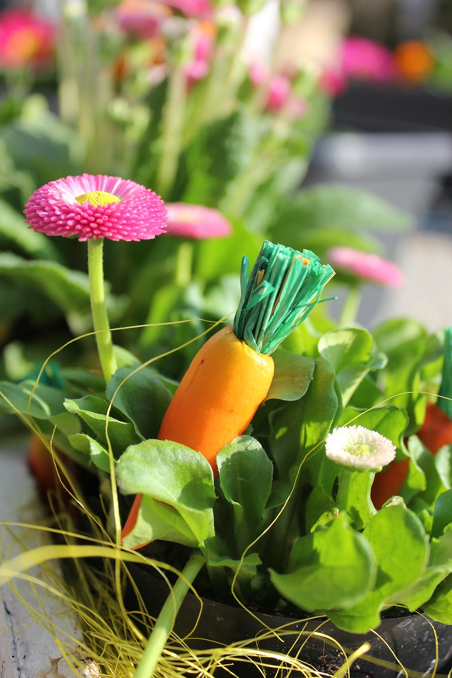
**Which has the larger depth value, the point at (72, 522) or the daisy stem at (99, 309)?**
point at (72, 522)

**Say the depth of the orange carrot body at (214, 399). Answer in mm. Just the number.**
227

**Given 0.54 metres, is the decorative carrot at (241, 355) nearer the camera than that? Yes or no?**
yes

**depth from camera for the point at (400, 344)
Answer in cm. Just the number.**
30.2

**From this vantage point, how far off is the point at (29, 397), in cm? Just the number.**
25.0

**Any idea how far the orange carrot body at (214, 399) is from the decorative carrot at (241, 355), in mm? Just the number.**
13

